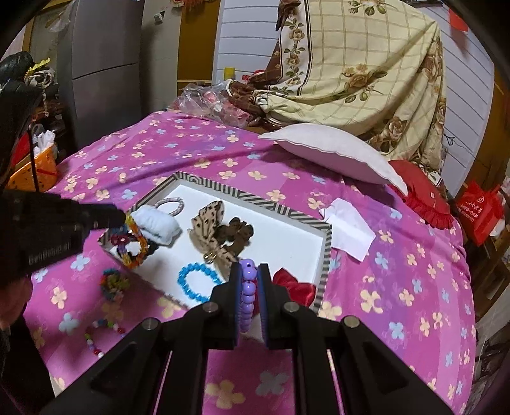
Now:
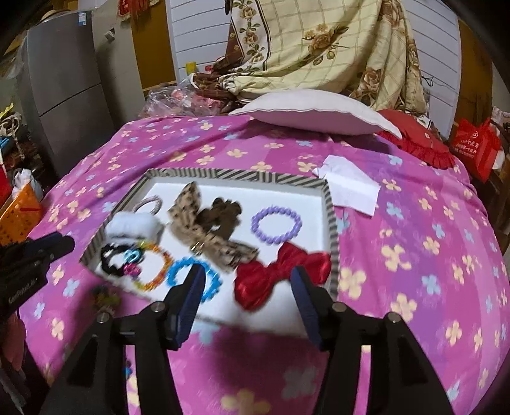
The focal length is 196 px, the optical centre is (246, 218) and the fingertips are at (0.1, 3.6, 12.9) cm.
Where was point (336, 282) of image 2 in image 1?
[317, 311]
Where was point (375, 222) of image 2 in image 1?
[362, 268]
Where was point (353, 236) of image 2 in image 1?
[340, 275]
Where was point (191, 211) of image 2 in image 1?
[213, 225]
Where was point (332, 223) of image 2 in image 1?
[326, 265]
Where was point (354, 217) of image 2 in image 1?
[345, 259]
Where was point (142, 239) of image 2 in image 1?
[159, 236]
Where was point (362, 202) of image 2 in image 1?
[355, 248]
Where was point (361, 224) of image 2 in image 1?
[349, 267]
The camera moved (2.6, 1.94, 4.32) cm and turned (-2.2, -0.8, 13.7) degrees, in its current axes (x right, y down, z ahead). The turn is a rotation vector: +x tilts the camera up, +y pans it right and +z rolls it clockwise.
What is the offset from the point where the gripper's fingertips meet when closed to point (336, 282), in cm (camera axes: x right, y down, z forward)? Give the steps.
In image 1: (317, 311)
Lens distortion: too large to triangulate
Estimated depth: about 16.9 cm
Right of the camera: about 8.8 cm
Down from the camera: about 6.3 cm
Offset = (right, down, depth) - fingertips = (8.8, 6.3, 16.9) - (0.1, 3.6, 12.9) = (8.7, 2.7, 4.0) cm
Between the fingers? no
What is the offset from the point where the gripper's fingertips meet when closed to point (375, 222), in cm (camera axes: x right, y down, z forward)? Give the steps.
In image 1: (362, 268)
Lens distortion: too large to triangulate
Estimated depth: about 25.1 cm
Right of the camera: about 19.8 cm
Down from the camera: about 0.6 cm
Offset = (right, down, depth) - fingertips = (19.8, 0.6, 25.1) - (0.1, 3.6, 12.9) = (19.7, -3.0, 12.2) cm
Between the fingers? no
